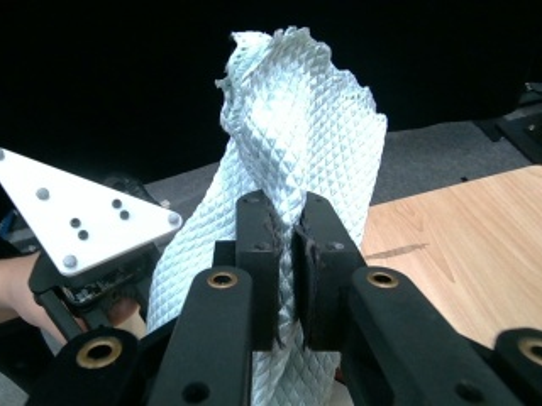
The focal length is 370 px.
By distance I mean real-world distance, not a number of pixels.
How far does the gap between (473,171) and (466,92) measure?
0.291 metres

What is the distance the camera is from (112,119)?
1.044 meters

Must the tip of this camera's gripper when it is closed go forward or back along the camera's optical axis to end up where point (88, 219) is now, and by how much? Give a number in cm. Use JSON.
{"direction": "forward", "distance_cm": 6.2}

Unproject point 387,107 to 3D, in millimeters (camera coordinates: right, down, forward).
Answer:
(362, -301, 1180)

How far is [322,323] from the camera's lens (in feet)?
0.262

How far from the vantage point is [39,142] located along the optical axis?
103.3 cm

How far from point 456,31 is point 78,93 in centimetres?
104.4

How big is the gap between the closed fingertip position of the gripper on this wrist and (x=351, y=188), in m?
0.036

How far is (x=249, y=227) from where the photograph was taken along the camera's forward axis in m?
0.085

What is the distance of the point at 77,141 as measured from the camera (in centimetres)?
106.3

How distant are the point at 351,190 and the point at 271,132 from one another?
49 mm

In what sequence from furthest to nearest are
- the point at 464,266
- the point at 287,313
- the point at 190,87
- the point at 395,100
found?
the point at 395,100
the point at 190,87
the point at 464,266
the point at 287,313

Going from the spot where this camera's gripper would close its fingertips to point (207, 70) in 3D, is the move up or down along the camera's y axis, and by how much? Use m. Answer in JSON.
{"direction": "up", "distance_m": 0.378}

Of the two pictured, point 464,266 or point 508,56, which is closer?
point 464,266

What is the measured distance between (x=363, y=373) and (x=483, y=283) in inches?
15.62

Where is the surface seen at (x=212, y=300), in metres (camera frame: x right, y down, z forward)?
(-0.010, 0.017, 0.064)

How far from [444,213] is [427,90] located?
82.5 centimetres

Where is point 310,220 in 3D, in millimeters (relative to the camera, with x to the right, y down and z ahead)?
(9, 4, 89)

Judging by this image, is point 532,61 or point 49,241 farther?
point 532,61

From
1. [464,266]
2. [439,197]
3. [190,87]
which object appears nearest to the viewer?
[464,266]

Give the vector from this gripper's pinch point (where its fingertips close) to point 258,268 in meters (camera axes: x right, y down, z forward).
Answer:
(-0.005, 0.007, -0.036)

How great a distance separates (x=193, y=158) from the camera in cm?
124.2

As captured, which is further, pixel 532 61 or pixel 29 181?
pixel 532 61

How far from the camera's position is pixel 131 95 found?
1.011 metres

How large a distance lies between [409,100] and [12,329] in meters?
1.163

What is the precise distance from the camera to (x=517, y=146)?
1349 mm

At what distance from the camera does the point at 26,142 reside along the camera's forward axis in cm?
101.9
